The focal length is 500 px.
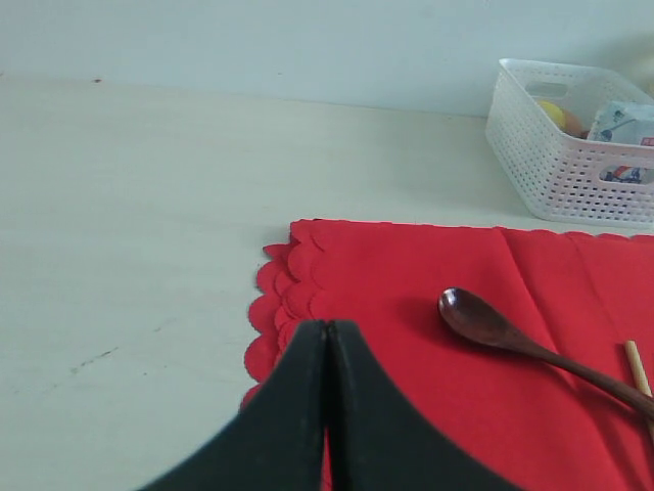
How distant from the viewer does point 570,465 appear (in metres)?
0.273

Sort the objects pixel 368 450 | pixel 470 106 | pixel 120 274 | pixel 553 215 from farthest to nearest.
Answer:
1. pixel 470 106
2. pixel 553 215
3. pixel 120 274
4. pixel 368 450

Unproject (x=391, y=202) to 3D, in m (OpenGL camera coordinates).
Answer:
(0.065, 0.020, -0.487)

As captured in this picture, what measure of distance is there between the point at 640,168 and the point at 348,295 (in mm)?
295

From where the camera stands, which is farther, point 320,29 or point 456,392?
point 320,29

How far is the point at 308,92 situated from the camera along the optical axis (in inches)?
26.10

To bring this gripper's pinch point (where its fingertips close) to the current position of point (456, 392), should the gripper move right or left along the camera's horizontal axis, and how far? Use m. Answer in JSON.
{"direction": "right", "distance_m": 0.078}

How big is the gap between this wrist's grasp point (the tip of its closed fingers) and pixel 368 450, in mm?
53

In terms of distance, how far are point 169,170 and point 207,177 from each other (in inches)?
1.54

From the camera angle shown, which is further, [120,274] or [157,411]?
[120,274]

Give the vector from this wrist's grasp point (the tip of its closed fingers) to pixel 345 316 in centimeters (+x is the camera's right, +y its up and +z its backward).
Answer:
(1.3, -3.3, -22.8)

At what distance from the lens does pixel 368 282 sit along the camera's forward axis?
37.7cm

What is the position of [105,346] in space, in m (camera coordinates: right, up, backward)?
(-0.137, -0.077, -0.316)

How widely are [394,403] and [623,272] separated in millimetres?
413

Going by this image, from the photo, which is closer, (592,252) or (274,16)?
(592,252)

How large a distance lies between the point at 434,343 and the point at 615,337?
13.3 centimetres

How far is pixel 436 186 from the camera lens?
0.522 m

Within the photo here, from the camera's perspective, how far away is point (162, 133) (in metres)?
0.553

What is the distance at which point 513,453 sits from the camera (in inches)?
10.94

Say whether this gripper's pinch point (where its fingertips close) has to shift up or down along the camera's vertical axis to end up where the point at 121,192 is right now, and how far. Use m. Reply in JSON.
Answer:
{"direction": "up", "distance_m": 0.059}

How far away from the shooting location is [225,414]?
11.26 inches

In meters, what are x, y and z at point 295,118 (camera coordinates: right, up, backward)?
(-0.036, 0.130, -0.624)

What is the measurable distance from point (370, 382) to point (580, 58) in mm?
677

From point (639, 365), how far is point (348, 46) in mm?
464

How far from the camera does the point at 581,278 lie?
40.8 centimetres

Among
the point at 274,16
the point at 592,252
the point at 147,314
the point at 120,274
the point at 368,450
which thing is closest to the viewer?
the point at 368,450

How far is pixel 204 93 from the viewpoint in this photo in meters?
0.654
